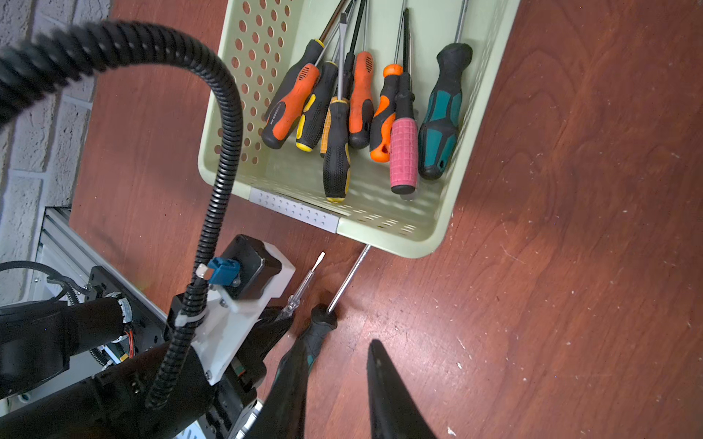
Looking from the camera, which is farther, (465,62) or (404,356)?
(404,356)

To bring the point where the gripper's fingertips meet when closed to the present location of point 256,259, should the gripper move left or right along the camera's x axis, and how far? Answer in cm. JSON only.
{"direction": "left", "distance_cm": 5.4}

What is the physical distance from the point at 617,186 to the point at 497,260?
92 mm

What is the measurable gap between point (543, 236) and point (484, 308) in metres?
0.071

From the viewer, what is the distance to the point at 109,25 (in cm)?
6.9

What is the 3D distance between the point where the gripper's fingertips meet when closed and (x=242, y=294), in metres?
0.097

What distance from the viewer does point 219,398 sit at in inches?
7.44

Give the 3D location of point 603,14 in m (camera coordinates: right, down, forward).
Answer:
(0.196, -0.137, 0.182)

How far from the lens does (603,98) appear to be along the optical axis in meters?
0.181

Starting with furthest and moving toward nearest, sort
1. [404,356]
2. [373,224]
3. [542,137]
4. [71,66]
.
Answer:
[404,356] → [542,137] → [373,224] → [71,66]

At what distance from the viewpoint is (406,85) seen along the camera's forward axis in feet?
0.703

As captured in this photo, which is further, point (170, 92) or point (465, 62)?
point (170, 92)

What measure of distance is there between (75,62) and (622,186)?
0.969 feet

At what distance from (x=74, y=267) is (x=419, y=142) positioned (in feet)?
2.125

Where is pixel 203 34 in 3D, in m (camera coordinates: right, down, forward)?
(-0.192, -0.239, 0.352)

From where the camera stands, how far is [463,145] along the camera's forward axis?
0.139 metres

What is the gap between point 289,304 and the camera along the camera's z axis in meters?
0.277

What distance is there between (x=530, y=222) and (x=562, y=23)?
14.6cm

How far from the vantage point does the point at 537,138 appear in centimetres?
19.6

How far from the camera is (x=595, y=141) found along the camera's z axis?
7.19 inches

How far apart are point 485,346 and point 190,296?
228mm

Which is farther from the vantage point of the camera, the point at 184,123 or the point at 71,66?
the point at 184,123

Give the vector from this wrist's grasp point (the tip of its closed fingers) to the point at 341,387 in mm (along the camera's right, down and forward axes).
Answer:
(5, 118, 161)

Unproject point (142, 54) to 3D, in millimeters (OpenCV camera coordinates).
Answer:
(-60, -46, 76)

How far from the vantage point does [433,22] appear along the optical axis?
8.83 inches

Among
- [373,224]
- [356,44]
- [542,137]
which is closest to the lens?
[373,224]

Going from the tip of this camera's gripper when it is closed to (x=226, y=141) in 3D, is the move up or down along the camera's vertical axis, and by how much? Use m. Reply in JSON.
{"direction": "up", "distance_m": 0.086}
